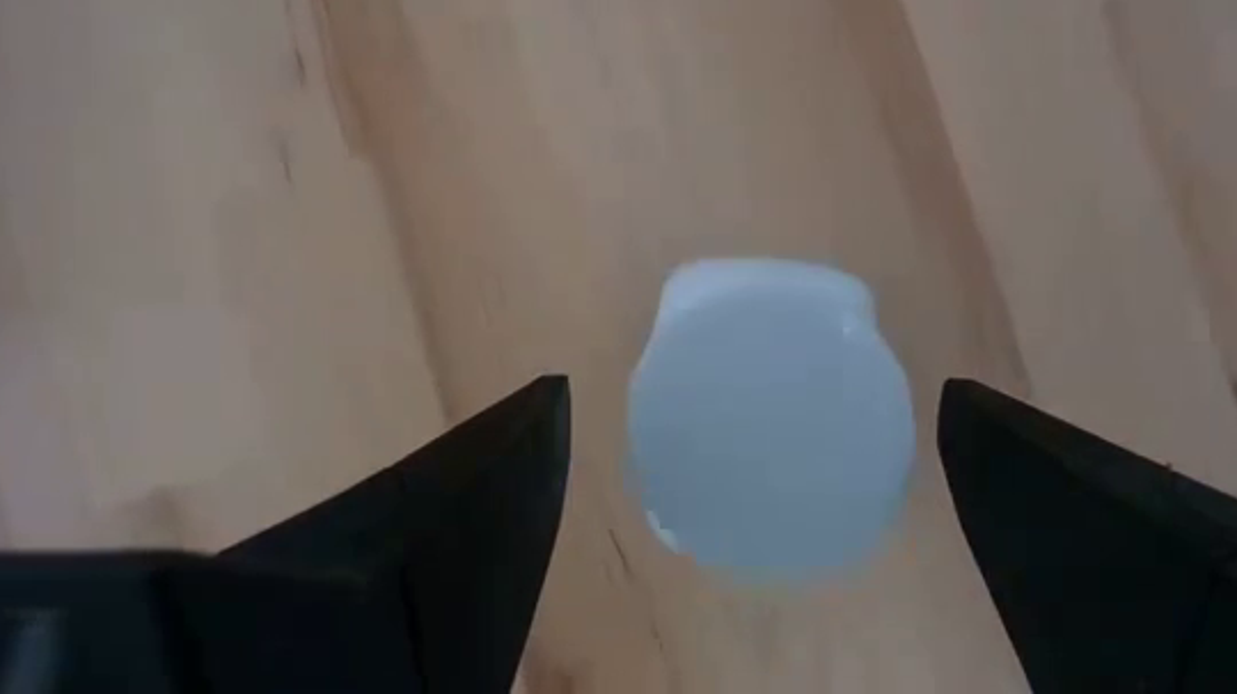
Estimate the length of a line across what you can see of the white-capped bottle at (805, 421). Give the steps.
Real span ≈ 3.9 cm
Endpoints: (628, 421), (915, 421)
Apparent span = 915 − 628 = 287 px
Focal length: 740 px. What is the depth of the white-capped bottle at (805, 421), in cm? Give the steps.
Distance = focal length × real span / apparent span = 740 × 3.9 / 287 = 10.1 cm
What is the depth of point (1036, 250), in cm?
18.5
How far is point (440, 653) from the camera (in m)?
0.064
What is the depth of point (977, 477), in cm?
9.6
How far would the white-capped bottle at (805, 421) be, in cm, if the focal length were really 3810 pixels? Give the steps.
Distance = focal length × real span / apparent span = 3810 × 3.9 / 287 = 51.8 cm
